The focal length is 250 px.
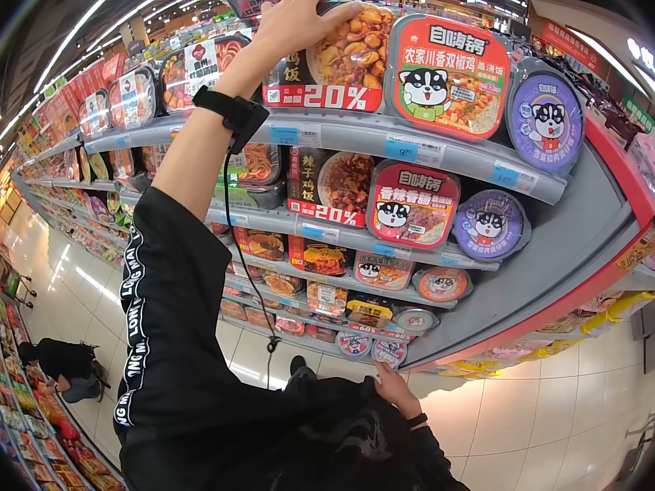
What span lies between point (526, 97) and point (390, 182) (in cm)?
26.9

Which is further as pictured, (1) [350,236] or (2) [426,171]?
(1) [350,236]

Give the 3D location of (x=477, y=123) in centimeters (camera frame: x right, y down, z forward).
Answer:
(19.1, -15.5, 24.9)

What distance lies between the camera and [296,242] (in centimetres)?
69.5

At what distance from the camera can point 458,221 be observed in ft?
1.41

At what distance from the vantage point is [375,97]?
0.29 meters

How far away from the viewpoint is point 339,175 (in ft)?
1.48

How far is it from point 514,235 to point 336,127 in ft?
1.27

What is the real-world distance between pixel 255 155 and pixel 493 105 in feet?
1.33

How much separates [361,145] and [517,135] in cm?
22.3

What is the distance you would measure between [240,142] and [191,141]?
0.09 m

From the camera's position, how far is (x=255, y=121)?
10.68 inches

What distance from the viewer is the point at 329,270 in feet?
2.38

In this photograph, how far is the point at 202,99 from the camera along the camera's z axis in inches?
8.09

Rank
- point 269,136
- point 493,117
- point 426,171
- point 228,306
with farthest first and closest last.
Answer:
point 228,306
point 426,171
point 269,136
point 493,117

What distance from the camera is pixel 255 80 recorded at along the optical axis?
0.678 ft

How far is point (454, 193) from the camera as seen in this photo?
381mm

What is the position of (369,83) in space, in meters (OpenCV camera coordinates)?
(0.055, -0.213, 0.275)

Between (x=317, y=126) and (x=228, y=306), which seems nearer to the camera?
(x=317, y=126)

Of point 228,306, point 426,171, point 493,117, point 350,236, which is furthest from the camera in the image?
point 228,306

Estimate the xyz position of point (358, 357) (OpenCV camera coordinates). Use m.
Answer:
(0.168, 0.611, 1.262)

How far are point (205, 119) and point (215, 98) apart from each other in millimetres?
33

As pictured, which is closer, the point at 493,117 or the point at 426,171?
the point at 493,117
